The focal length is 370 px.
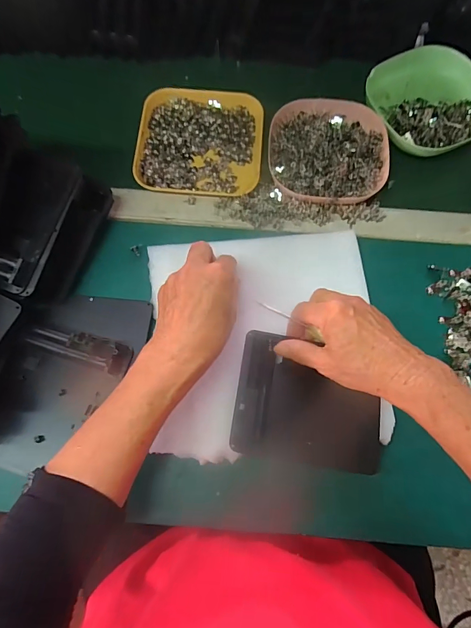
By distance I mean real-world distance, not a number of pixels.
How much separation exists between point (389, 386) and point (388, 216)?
0.230 metres

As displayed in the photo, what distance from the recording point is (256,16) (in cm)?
44.7

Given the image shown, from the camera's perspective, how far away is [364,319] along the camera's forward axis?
30.0 cm

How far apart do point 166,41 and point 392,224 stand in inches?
14.22

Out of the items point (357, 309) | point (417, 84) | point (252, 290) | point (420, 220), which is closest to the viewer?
point (357, 309)

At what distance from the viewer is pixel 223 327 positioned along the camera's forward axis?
31.4 cm

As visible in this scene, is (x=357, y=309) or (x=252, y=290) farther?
(x=252, y=290)

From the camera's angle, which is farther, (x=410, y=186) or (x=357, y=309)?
(x=410, y=186)

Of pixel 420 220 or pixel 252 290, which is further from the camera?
pixel 420 220

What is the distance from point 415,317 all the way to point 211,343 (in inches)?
8.87

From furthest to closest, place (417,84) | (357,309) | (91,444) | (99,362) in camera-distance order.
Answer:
(417,84) → (99,362) → (357,309) → (91,444)

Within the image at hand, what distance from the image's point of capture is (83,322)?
0.369 meters

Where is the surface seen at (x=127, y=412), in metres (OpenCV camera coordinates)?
(-0.080, 0.073, 0.277)

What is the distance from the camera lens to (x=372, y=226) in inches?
16.64

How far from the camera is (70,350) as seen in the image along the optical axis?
0.352 metres

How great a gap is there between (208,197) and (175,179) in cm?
4.8

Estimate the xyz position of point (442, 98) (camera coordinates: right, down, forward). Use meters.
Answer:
(0.262, -0.273, 0.471)

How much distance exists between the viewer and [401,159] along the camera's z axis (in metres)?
0.447

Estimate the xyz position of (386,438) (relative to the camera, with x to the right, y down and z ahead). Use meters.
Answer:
(0.141, 0.116, 0.348)

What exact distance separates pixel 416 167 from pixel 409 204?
43mm

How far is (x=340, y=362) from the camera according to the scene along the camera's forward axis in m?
0.302

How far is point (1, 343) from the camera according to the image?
0.335m
